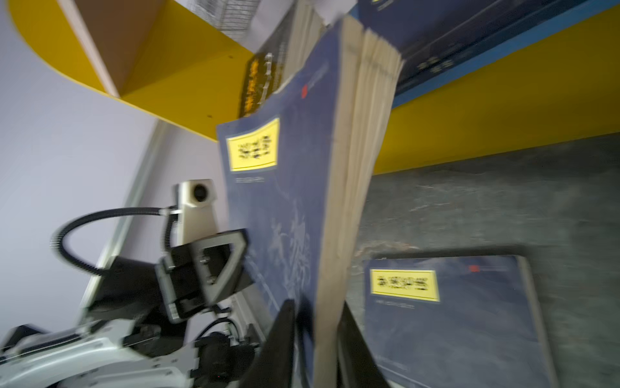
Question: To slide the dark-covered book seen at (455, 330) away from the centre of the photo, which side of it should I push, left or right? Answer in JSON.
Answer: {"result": "left"}

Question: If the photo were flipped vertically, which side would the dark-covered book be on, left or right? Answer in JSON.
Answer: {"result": "right"}

